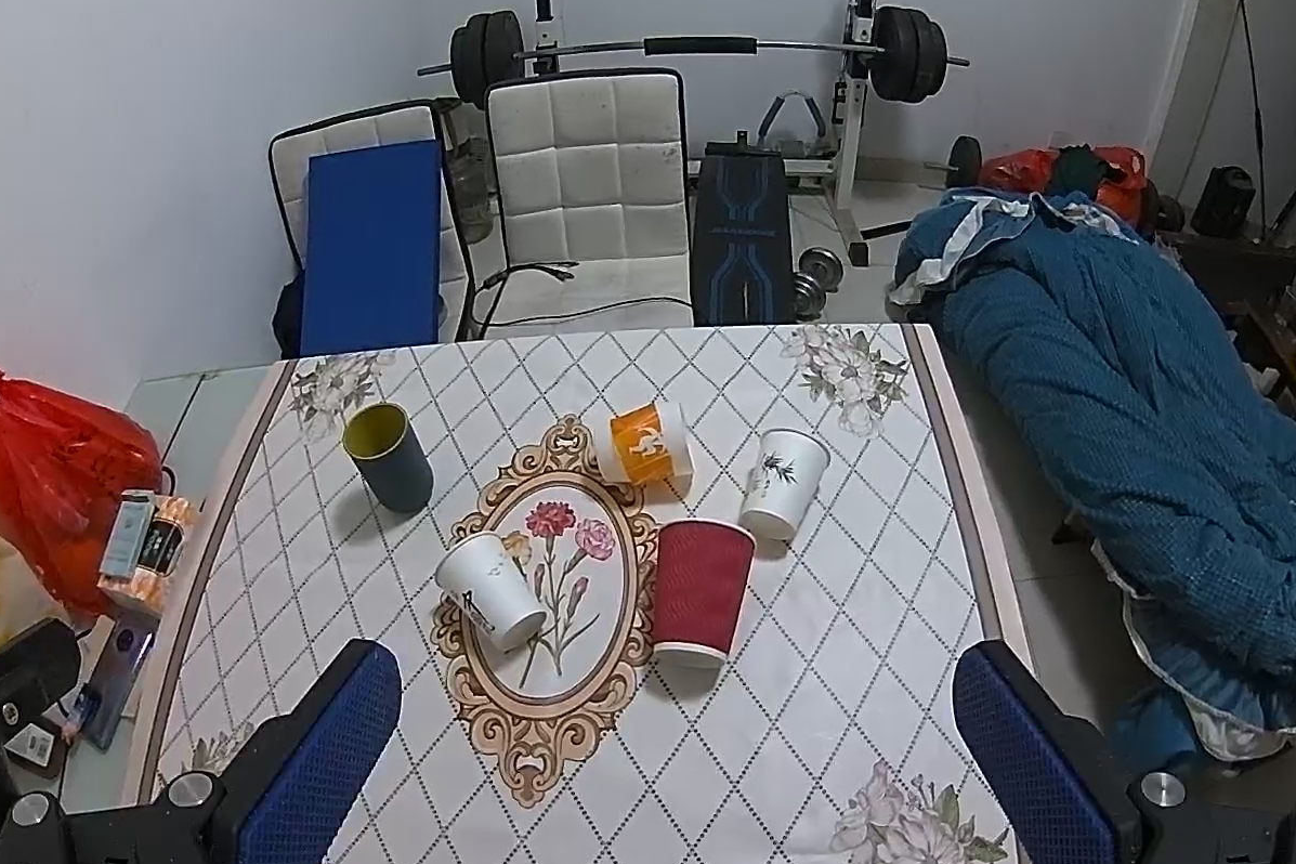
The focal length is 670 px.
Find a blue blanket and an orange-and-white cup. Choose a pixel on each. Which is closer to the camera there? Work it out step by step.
Blue blanket: at (1236, 547), depth ≈ 88.6 cm
Orange-and-white cup: at (641, 448), depth ≈ 64.7 cm
Depths: 64.7 < 88.6
Closer to the camera: orange-and-white cup
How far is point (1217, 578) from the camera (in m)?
0.860
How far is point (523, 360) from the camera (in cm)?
82.1
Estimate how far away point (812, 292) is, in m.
1.929
